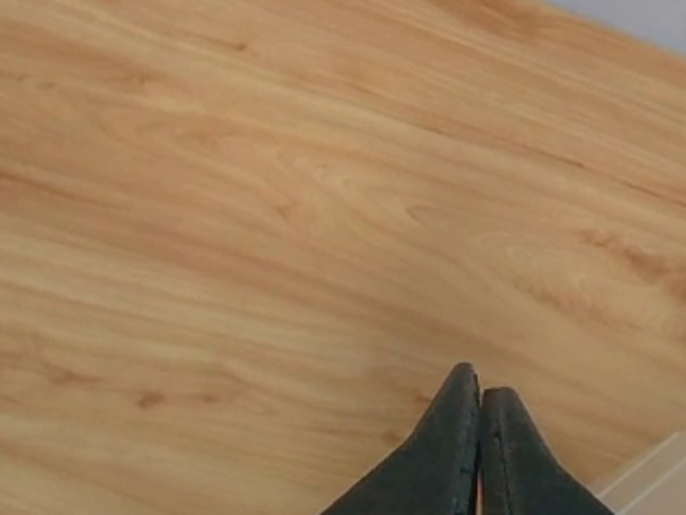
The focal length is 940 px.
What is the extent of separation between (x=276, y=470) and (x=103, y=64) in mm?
198

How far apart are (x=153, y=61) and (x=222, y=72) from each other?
3.0 centimetres

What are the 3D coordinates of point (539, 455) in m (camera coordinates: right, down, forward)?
(0.023, 0.023, 0.107)

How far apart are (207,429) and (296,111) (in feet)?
0.501

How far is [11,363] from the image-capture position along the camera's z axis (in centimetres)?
37.9

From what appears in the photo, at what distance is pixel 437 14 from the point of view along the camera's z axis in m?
0.480

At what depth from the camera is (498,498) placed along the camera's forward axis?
3.71 inches

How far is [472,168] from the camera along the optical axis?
0.445 metres

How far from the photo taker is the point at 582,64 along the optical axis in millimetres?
481

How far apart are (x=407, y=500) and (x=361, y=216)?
33.5cm

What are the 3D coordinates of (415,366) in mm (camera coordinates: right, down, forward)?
(32, 46, 399)

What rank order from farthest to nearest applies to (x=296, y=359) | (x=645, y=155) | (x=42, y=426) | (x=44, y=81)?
1. (x=645, y=155)
2. (x=44, y=81)
3. (x=296, y=359)
4. (x=42, y=426)

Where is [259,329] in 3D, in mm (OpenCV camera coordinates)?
(-33, 30, 397)

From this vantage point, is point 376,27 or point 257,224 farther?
point 376,27

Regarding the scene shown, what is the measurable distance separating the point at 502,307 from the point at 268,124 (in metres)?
0.135

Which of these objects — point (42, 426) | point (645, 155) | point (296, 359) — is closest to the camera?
point (42, 426)

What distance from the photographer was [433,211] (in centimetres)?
43.2

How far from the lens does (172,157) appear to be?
0.425m

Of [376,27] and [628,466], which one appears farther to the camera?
[376,27]

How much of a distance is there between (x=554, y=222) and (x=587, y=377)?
0.253ft

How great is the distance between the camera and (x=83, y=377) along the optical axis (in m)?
0.380

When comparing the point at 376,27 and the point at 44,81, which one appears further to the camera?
the point at 376,27

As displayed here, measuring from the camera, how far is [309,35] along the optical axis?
0.463 metres
